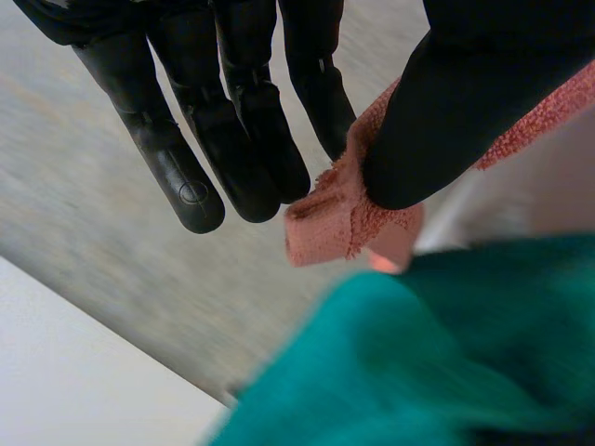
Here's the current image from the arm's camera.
The scene depth at point <46, 430> is 54.2 centimeters.
The scene depth at point <91, 266> is 56.1 centimeters.
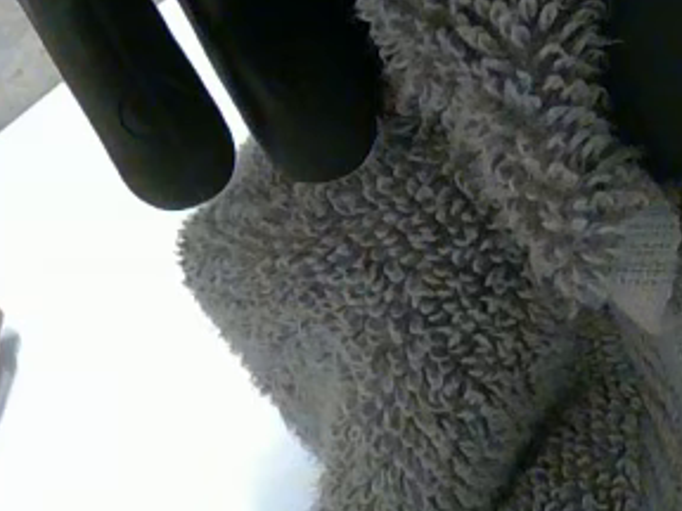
The scene depth at point <309, 488> is 25.2 centimeters.
The scene depth at point <152, 358> is 32.7 centimeters.
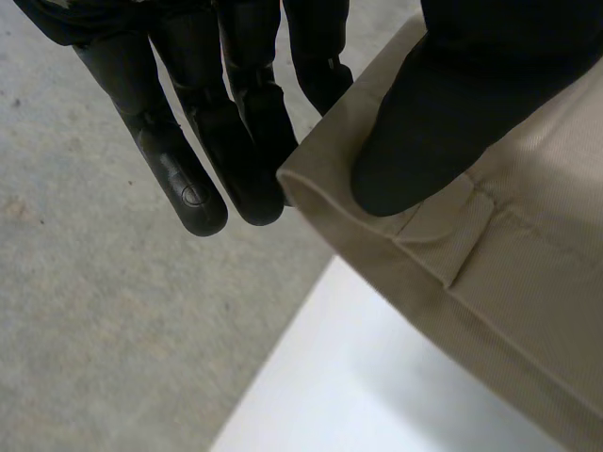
The scene depth at point <19, 373> is 48.8 centimeters.
The scene depth at point <119, 353> is 52.2 centimeters.
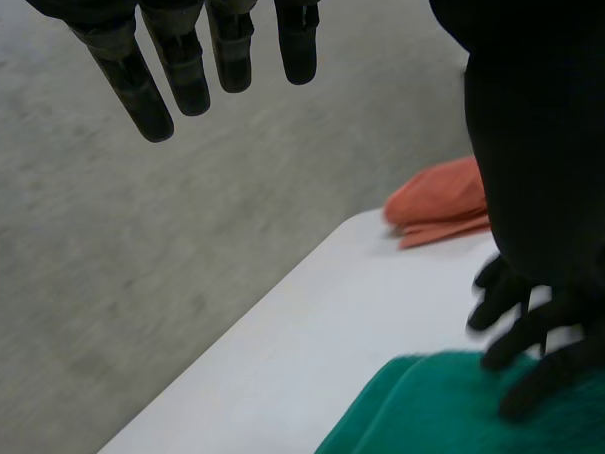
The scene depth at point <465, 214> is 55.9 centimeters.
The scene depth at point <387, 23> is 123.6 centimeters.
